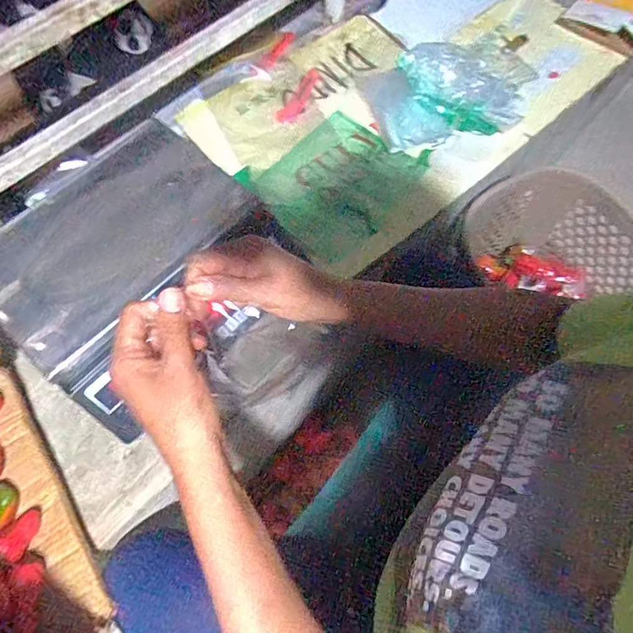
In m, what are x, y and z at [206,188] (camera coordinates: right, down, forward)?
(-0.147, -0.171, 0.605)

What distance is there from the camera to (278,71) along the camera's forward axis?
0.800 meters

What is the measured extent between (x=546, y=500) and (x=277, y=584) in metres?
0.183

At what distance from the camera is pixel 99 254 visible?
0.572 metres

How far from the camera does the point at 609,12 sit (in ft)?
2.771

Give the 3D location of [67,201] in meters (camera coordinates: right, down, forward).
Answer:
(-0.337, -0.156, 0.612)

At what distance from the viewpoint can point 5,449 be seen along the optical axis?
55.9 cm

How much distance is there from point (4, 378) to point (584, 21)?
1121mm

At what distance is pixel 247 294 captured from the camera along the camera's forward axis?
1.133 ft

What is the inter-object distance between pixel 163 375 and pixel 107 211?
0.386m

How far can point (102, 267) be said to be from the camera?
56.6 cm

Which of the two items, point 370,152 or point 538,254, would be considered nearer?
point 370,152

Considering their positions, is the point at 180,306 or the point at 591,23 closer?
the point at 180,306

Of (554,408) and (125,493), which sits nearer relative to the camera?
(554,408)

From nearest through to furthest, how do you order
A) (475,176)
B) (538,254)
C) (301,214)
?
(301,214) < (475,176) < (538,254)

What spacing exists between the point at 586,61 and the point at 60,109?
1034 millimetres

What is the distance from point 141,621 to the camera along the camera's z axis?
50.3cm

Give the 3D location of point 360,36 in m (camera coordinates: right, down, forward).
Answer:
(0.083, -0.530, 0.859)

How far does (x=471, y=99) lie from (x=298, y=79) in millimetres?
301

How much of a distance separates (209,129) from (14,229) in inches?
13.19

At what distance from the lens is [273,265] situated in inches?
13.69

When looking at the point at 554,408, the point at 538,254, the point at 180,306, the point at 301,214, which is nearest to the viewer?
the point at 554,408

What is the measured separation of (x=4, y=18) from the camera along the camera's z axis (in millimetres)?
806
